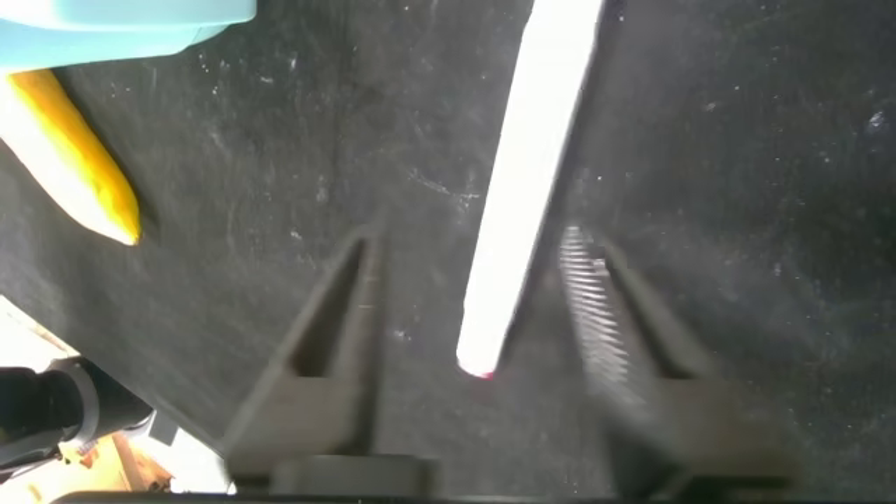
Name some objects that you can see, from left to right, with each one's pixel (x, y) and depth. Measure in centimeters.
- yellow banana: [39, 123]; 23.0 cm
- white marker: [559, 38]; 11.6 cm

